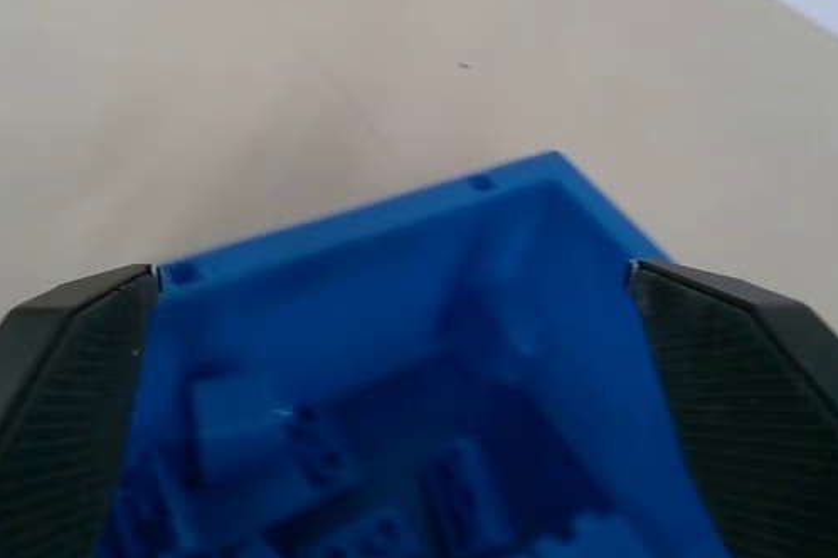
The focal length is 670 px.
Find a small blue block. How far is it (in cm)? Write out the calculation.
Location: (468, 506)
Endpoints: (447, 448), (485, 556)
Span in the image = sqrt((485 - 447)**2 + (556 - 448)**2) = 114 px
Real span ~ 3.1 cm
Depth = focal length * real span / span in the image = 670 * 3.1 / 114 = 18.2 cm
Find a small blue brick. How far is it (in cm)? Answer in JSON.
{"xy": [159, 540], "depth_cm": 15.6}
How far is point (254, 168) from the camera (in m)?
0.30
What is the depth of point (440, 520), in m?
0.18
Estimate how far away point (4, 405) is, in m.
0.06
